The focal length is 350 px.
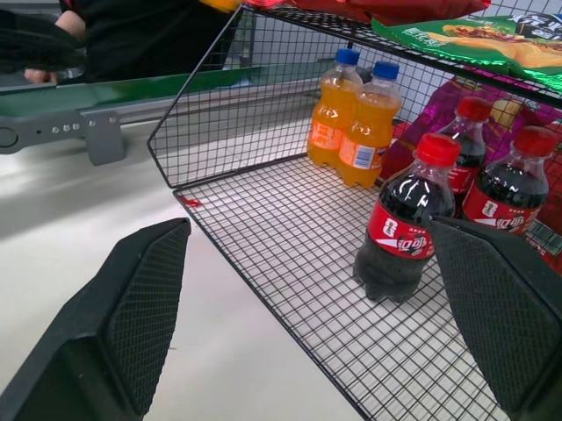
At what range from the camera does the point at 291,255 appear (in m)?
0.364

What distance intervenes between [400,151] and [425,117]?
67 millimetres

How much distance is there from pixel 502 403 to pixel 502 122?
1.370ft

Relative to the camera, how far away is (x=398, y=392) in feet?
0.848

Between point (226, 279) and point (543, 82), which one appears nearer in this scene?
point (543, 82)

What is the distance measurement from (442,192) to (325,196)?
7.85 inches

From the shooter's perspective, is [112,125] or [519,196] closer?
[519,196]

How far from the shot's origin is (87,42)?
85.1cm

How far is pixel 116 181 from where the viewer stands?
42.8 cm

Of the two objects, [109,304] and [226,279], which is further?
[226,279]

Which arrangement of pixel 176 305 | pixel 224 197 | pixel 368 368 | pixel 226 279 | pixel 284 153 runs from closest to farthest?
pixel 176 305 < pixel 368 368 < pixel 226 279 < pixel 224 197 < pixel 284 153

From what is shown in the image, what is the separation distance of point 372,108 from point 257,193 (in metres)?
0.176

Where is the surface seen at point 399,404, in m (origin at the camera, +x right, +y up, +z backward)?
(0.090, -0.143, -0.251)

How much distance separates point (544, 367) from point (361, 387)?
0.737 ft

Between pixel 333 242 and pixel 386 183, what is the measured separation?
11.8 centimetres

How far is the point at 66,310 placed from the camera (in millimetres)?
61

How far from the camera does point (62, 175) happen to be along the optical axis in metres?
0.423

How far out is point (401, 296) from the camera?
1.044 ft

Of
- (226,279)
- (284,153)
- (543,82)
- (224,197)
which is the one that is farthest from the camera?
(284,153)

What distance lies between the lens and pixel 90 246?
0.336 metres

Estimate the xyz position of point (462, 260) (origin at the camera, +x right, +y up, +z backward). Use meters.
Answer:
(0.045, -0.012, -0.084)

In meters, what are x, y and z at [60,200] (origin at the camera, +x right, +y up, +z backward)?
(-0.243, 0.011, -0.386)

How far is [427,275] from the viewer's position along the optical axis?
0.365 meters
